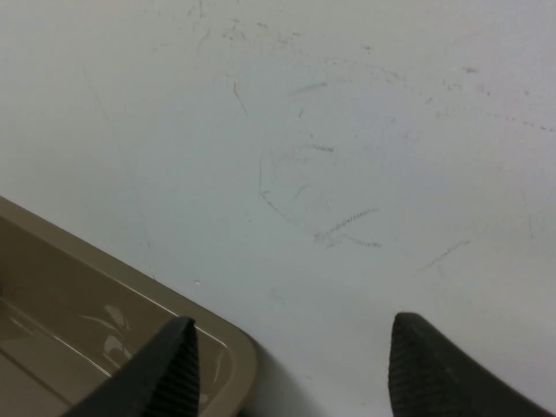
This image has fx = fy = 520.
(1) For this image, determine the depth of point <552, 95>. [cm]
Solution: 14.7 cm
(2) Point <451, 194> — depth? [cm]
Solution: 18.2 cm
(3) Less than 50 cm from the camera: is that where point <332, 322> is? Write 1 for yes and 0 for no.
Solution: 1
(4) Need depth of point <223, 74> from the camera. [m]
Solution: 0.212 m
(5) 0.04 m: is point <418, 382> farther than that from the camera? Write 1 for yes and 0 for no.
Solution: 1
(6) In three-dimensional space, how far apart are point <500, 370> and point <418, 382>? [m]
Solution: 0.138 m
